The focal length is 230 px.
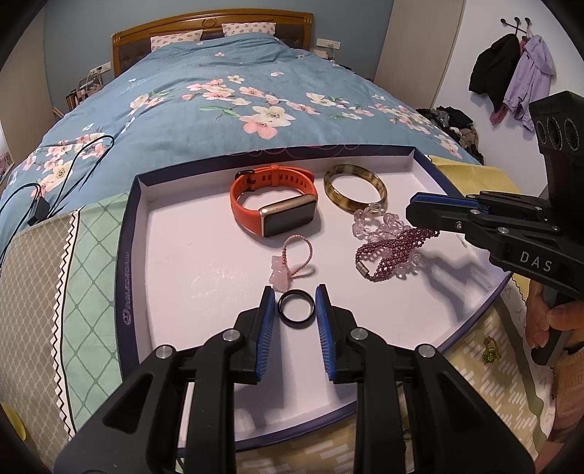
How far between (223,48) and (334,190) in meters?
1.685

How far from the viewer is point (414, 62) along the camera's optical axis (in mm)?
1408

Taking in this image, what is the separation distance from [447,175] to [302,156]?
225 millimetres

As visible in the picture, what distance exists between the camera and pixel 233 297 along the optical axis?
0.427 ft

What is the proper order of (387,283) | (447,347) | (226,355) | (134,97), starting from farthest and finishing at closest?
(134,97), (387,283), (447,347), (226,355)

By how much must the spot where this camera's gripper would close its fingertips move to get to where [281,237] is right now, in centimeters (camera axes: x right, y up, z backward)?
(-0.9, 3.3, -3.1)

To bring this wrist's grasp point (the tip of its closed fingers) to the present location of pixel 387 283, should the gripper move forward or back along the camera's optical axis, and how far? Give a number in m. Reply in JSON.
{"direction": "forward", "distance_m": 0.019}

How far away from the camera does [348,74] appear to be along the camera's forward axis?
96.7 cm

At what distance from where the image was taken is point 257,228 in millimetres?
150

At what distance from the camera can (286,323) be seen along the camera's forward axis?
0.125 metres

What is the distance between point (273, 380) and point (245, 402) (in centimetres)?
2.1

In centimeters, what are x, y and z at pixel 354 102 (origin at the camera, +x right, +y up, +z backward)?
(21.6, 48.2, -69.3)

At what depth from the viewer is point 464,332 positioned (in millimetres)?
101

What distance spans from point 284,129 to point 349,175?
238 millimetres

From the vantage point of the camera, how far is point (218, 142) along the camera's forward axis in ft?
1.115

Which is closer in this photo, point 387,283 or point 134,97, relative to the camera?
point 387,283

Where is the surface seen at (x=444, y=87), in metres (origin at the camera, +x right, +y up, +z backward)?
(1.254, 1.236, -1.251)

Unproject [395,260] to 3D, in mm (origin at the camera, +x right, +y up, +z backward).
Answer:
(74, -19, -154)

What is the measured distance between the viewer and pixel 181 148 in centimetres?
31.8

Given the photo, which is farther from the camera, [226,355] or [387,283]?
[387,283]

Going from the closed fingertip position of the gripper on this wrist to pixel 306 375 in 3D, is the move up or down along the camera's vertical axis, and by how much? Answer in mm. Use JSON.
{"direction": "down", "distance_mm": 43}

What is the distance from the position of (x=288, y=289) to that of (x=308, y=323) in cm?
2.5

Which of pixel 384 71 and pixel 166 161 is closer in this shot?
pixel 166 161

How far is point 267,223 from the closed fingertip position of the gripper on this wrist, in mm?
48

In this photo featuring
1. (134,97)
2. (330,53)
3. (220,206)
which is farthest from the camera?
(330,53)

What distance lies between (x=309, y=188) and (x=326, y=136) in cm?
29.1

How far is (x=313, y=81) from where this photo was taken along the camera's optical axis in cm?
80.9
